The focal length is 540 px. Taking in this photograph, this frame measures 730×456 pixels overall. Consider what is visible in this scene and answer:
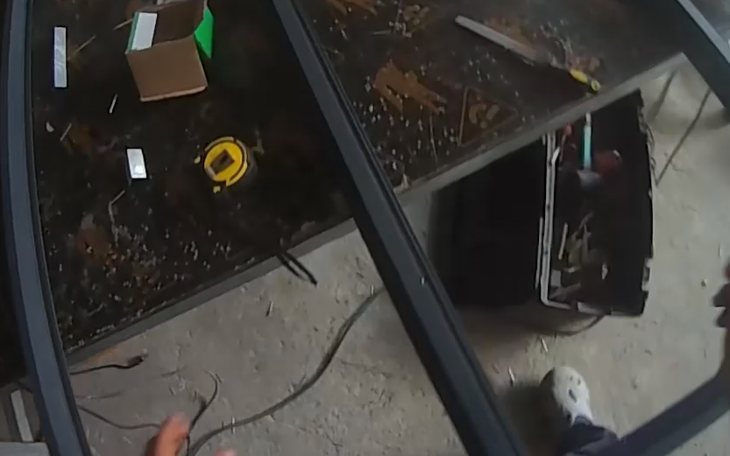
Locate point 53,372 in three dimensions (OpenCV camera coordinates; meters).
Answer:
(-0.429, 0.207, 0.638)

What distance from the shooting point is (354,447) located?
1275 millimetres

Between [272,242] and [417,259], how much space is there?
186mm

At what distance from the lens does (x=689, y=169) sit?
1.311 m

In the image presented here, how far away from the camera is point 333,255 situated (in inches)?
55.23

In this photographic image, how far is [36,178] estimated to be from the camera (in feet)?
2.510

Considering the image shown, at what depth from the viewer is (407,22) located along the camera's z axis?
73.8cm

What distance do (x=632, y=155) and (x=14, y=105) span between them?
133.4 centimetres

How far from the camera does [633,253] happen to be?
1130mm

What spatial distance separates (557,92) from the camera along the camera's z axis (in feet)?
2.171

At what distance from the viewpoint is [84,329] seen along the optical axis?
2.202 ft

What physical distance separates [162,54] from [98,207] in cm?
24.2

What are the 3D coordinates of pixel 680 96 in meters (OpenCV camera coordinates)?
(0.929, -0.374, 1.369)

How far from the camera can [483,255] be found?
1.296 m

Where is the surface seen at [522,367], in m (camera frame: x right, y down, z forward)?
(0.382, 0.352, 1.274)
